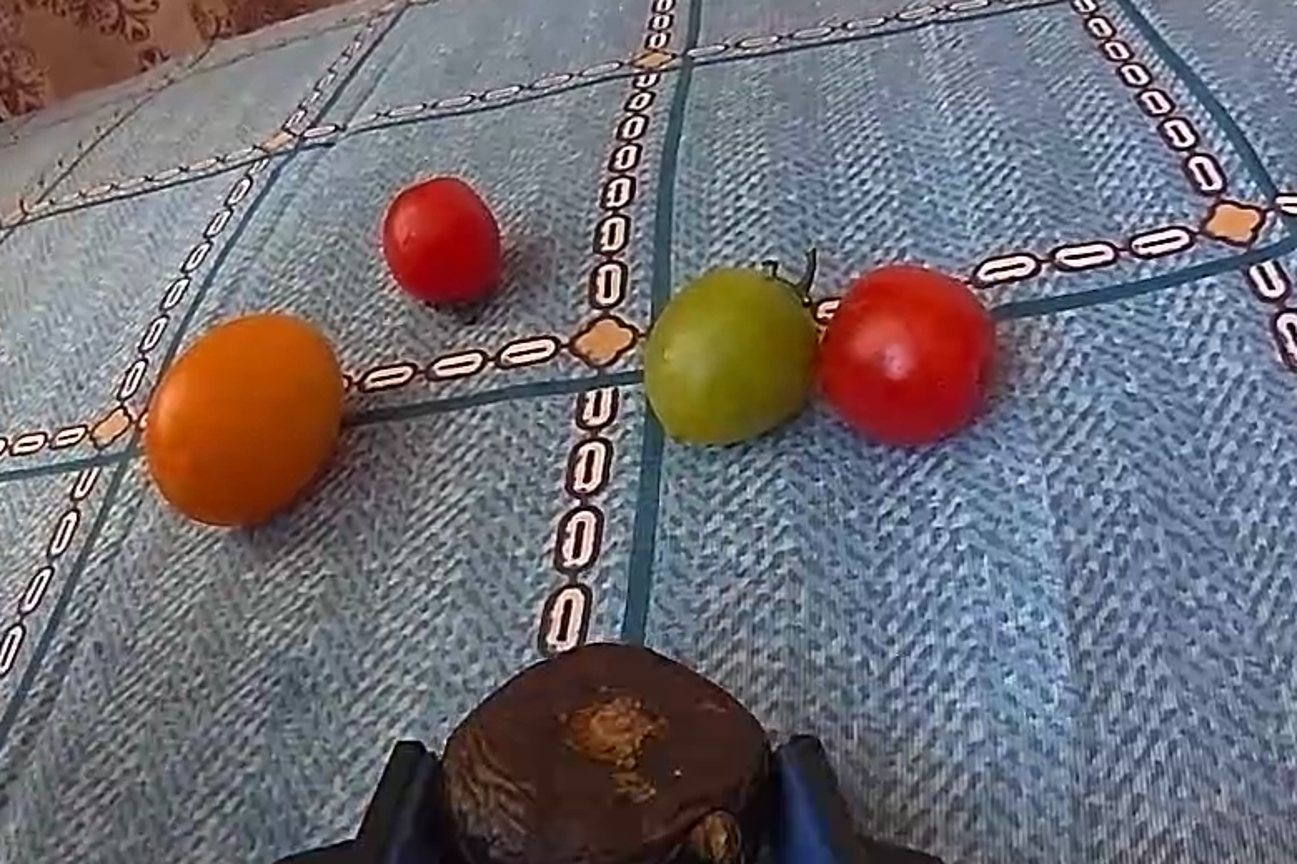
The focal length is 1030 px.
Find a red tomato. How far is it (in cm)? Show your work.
Position in the image: (908, 350)
Opposite edges: (886, 439), (928, 270)
Size in pixels = sqrt((928 - 886)^2 + (439 - 270)^2) = 174 px
Real size: about 2.7 cm
Depth = focal length * real size / size in pixels = 1030 * 2.7 / 174 = 16.0 cm
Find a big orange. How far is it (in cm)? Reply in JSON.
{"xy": [242, 425], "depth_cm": 17.7}
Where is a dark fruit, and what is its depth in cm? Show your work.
Position in the image: (601, 786)
Opposite edges: (443, 800), (770, 790)
Size in pixels = sqrt((770 - 443)^2 + (800 - 790)^2) = 327 px
Real size: about 3.6 cm
Depth = focal length * real size / size in pixels = 1030 * 3.6 / 327 = 11.3 cm
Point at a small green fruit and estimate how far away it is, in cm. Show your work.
Position in the image: (731, 350)
Opposite edges: (731, 268), (731, 443)
Size in pixels = 443 - 268 = 175 px
Real size: about 2.8 cm
Depth = focal length * real size / size in pixels = 1030 * 2.8 / 175 = 16.5 cm
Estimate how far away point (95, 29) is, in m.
0.656
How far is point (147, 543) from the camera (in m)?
0.199
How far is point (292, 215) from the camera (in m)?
0.265
